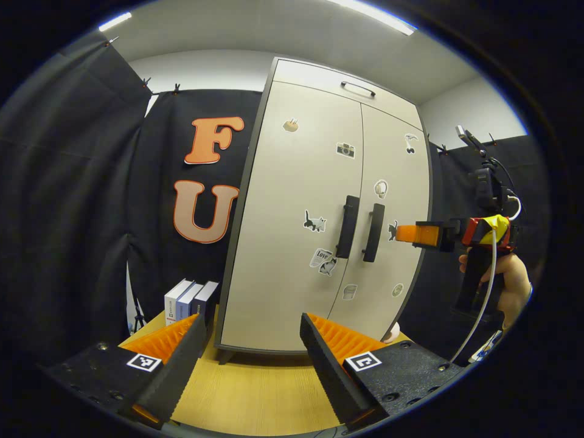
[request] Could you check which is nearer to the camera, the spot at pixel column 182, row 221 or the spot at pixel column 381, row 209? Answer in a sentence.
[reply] The spot at pixel column 381, row 209 is the nearer one.
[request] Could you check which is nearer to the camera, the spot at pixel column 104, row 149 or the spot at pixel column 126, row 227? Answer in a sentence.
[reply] The spot at pixel column 104, row 149 is the nearer one.
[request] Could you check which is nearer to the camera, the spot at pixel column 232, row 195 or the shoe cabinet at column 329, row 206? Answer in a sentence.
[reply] The shoe cabinet at column 329, row 206 is the nearer one.
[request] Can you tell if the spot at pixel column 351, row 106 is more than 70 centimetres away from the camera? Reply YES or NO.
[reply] NO.
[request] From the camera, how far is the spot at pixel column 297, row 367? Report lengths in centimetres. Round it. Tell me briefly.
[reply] Somewhere near 47 centimetres.
